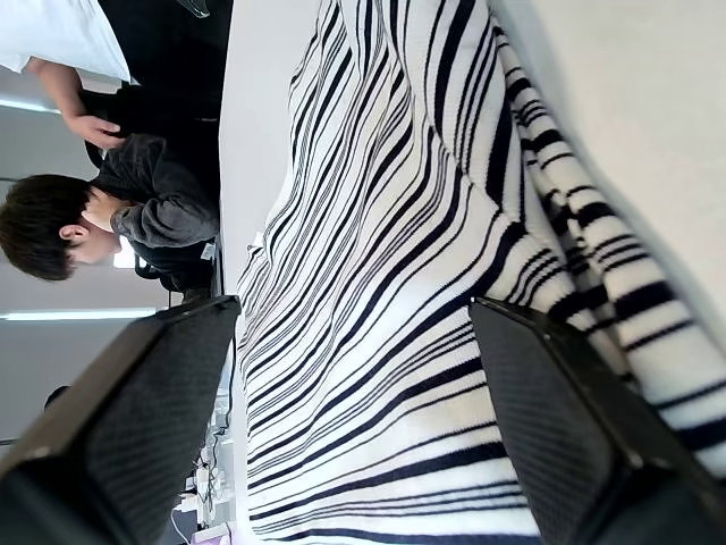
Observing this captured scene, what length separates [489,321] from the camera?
3.13 inches

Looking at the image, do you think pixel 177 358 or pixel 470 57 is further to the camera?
pixel 470 57

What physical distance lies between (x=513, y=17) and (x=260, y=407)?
29.2 centimetres

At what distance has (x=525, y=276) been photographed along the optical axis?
8.7 centimetres

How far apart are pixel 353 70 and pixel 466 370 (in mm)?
148

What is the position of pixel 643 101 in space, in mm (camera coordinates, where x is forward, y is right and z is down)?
(69, 56, -39)

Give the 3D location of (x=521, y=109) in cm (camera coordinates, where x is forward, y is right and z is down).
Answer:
(9.0, 4.1, -4.8)

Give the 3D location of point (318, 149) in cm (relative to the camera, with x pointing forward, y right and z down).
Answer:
(20.5, -2.9, -8.5)

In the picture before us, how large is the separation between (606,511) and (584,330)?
4.0 cm

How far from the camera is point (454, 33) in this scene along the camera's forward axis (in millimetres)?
104

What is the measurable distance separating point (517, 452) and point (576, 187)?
0.061 m

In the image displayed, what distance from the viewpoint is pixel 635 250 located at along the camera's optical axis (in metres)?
0.071

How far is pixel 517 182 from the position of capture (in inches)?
3.55

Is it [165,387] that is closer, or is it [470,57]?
[165,387]

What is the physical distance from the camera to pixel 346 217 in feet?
0.553

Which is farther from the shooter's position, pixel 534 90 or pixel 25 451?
pixel 534 90

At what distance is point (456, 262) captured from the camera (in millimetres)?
105

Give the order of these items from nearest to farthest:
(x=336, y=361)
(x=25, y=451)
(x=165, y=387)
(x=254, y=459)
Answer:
(x=25, y=451) < (x=165, y=387) < (x=336, y=361) < (x=254, y=459)

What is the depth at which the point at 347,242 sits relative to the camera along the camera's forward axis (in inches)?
6.53

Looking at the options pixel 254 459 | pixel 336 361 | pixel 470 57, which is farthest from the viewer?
pixel 254 459

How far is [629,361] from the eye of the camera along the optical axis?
0.238ft

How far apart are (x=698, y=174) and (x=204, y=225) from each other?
93.8 cm

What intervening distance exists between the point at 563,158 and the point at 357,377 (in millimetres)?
113
